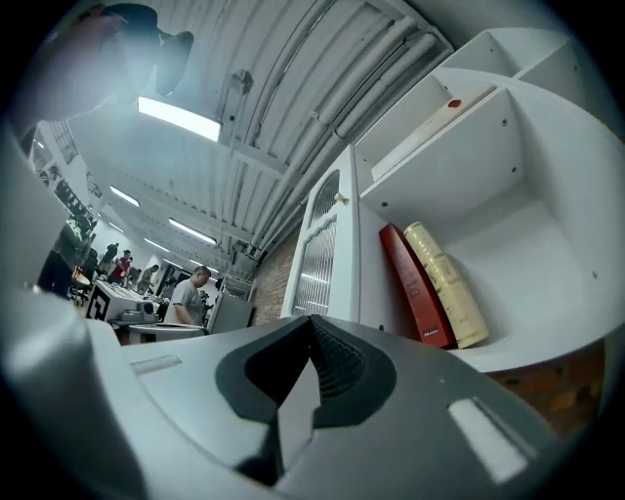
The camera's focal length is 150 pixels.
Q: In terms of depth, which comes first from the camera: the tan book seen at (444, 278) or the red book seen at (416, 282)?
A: tan book
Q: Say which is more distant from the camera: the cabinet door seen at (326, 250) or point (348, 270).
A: cabinet door seen at (326, 250)
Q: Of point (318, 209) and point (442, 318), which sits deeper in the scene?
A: point (318, 209)
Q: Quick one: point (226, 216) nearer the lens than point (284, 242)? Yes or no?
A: no
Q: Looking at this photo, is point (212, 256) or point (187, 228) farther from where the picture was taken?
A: point (212, 256)
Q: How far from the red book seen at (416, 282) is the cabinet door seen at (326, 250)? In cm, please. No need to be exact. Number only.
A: 21
